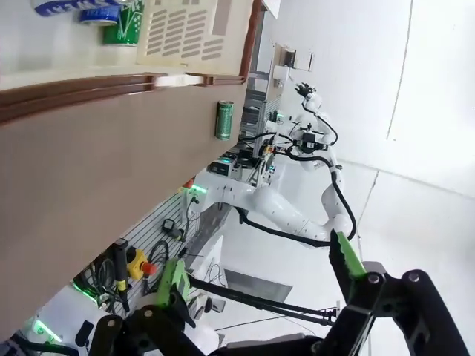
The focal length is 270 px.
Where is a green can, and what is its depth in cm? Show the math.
Position in the image: (225, 107)
Opposite edges: (222, 139), (226, 100)
Size in the image = √((226 - 222)² + (139 - 100)²) = 39 px
Physical size ≈ 13.8 cm
Depth = focal length × physical size / size in the image = 270 × 13.8 / 39 = 95.5 cm
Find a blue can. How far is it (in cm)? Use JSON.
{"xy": [105, 16], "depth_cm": 26.2}
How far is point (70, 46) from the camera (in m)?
0.27
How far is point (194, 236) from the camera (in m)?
1.41
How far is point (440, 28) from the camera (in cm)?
306.7
